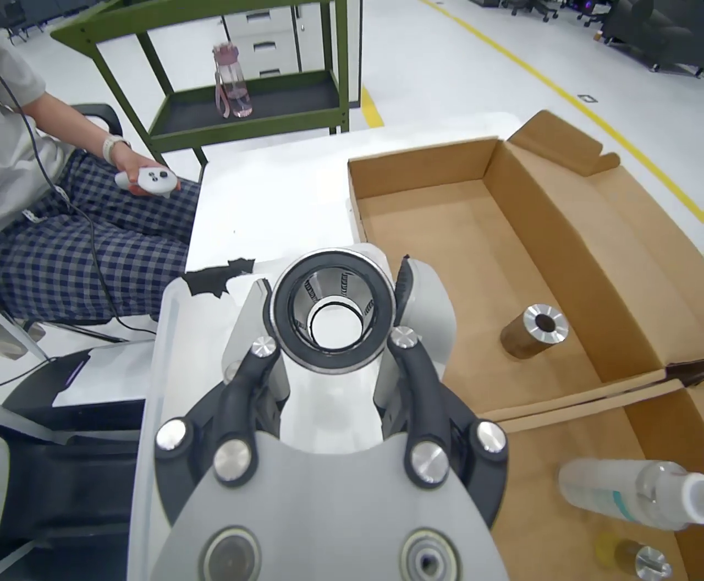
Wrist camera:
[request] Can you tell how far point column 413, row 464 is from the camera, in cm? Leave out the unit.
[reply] 5.5
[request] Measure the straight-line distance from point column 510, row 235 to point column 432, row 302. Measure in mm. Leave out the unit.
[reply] 306
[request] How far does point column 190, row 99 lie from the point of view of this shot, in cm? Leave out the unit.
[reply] 97.6
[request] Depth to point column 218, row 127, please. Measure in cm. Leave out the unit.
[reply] 81.3
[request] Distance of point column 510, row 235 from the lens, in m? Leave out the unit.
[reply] 0.334
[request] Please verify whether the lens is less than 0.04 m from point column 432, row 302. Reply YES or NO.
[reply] NO
